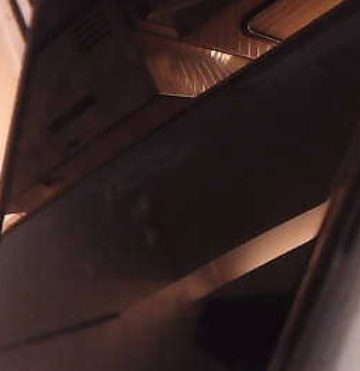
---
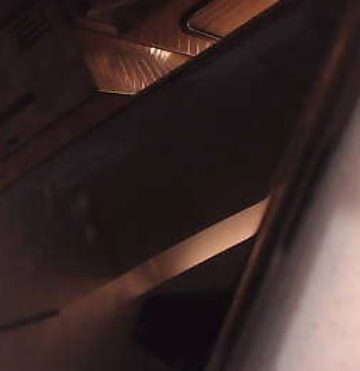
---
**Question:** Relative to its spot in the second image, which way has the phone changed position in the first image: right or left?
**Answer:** Right.

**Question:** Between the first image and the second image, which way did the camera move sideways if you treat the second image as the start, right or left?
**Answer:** Left.

